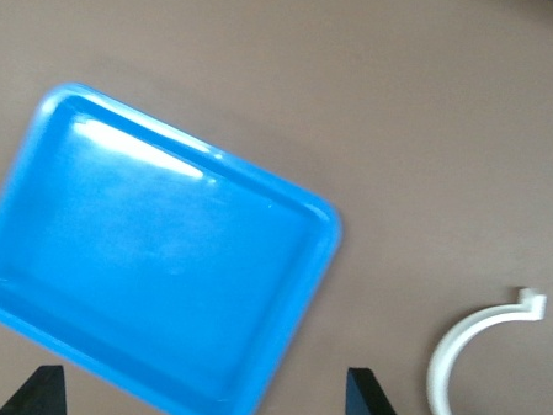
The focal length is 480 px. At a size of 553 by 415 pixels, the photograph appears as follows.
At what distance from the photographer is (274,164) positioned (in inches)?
19.71

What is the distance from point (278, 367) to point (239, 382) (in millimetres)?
44

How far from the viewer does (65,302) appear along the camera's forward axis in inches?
19.84

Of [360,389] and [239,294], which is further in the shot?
[239,294]

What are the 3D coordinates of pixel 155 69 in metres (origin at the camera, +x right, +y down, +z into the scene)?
(-0.129, -0.147, 0.501)

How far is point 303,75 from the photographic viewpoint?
1.639ft

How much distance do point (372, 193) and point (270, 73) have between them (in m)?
0.164

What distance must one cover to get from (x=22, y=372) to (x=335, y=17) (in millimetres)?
512

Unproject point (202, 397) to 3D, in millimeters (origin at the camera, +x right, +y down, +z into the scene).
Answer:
(-78, 201, 496)

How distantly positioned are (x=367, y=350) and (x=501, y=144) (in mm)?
248

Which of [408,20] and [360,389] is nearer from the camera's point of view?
[360,389]

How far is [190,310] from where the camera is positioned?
50.2 centimetres

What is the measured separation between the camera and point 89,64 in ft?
1.648

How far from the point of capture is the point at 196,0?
1.642 feet

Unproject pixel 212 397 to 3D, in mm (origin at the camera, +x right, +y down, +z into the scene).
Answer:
(-68, 201, 498)

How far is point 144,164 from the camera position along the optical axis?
0.501m

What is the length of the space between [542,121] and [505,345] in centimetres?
22.7

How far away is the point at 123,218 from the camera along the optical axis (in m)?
0.502

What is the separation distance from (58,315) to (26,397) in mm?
425

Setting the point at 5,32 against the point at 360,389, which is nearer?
the point at 360,389

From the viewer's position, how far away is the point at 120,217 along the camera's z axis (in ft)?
1.647
